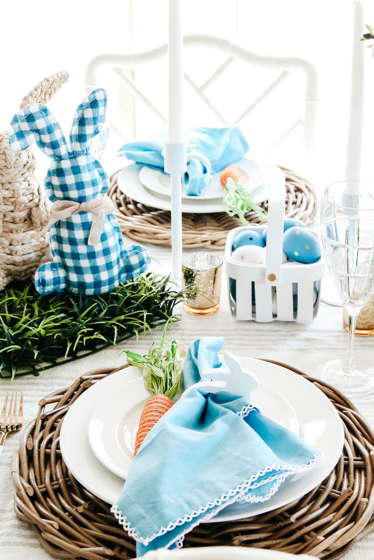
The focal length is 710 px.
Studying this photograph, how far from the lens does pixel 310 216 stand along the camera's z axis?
1264mm

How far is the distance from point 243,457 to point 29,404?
31 cm

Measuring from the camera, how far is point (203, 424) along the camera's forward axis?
0.70m

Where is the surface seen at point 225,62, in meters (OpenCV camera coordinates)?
(0.10, -0.55, 1.77)

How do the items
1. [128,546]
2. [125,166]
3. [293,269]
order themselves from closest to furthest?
[128,546] < [293,269] < [125,166]

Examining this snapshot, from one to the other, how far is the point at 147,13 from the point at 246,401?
2.39m

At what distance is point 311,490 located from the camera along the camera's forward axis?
0.66 meters

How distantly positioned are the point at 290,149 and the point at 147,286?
2.21 m

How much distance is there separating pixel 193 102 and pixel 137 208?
1743mm

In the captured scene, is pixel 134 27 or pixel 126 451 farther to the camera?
pixel 134 27

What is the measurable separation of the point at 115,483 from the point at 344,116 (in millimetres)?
2741

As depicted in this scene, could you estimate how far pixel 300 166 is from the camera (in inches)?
66.4

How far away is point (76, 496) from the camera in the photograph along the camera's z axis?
67cm

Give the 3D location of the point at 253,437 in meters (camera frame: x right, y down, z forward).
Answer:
(0.06, 0.15, 0.65)

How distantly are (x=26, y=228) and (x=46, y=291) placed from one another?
0.36 feet

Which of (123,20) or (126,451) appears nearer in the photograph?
(126,451)

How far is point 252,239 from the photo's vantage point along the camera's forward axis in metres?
1.03

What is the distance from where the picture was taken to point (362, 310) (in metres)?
0.96

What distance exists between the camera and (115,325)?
3.19 feet

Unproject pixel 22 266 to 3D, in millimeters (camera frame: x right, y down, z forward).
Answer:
(-242, -19, 1048)

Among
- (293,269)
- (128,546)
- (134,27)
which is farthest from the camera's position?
(134,27)

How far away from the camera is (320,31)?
298 cm

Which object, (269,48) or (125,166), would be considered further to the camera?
(269,48)
